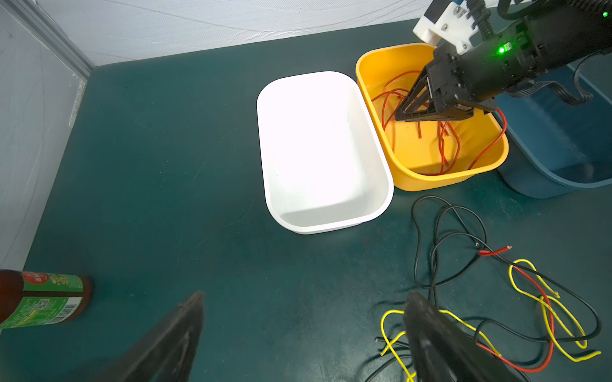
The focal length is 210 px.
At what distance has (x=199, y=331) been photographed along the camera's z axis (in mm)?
93

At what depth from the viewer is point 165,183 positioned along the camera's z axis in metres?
0.360

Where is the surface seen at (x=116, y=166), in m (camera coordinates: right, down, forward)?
(-0.331, -0.030, 0.379)

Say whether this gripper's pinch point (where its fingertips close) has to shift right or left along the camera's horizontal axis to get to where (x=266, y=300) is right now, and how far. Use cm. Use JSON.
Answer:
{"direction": "left", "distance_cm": 4.7}

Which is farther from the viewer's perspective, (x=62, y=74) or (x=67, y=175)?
(x=62, y=74)

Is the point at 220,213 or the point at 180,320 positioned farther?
the point at 220,213

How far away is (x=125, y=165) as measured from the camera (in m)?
0.379

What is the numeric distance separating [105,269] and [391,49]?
0.558 m

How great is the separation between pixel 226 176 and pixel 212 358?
235mm

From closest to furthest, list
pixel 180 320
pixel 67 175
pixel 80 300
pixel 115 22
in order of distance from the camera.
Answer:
pixel 180 320 < pixel 80 300 < pixel 67 175 < pixel 115 22

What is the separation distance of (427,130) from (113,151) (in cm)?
57.3

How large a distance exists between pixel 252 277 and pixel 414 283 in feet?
0.714

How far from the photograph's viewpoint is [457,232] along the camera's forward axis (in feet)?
0.996

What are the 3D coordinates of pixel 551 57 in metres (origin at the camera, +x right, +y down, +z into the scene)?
(0.218, -0.104, 0.185)

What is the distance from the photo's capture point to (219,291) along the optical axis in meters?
0.288

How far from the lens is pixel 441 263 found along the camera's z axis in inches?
11.39

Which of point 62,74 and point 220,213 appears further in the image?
point 62,74

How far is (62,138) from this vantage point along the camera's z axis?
1.386 ft

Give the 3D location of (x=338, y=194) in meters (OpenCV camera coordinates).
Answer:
(0.056, 0.014, 0.334)

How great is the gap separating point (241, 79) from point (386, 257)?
424 millimetres

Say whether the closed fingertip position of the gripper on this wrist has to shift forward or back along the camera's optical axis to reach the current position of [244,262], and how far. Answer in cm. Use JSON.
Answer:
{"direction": "forward", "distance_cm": 20.8}

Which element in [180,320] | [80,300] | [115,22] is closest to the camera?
[180,320]

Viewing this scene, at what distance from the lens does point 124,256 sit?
1.027 ft

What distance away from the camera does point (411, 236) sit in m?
0.305

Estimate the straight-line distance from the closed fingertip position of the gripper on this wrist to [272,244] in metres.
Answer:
0.223

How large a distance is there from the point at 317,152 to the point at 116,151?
0.370 m

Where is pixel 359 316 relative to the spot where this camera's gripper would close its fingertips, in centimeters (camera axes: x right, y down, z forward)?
(7.2, 10.5, 17.5)
